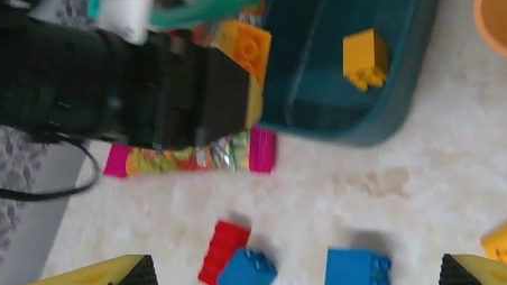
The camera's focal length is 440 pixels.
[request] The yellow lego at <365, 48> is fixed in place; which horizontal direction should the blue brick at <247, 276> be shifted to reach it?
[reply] right
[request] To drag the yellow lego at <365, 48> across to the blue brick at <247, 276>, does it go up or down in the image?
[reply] down
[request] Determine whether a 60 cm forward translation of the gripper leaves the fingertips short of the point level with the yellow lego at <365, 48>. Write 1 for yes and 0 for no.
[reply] 0
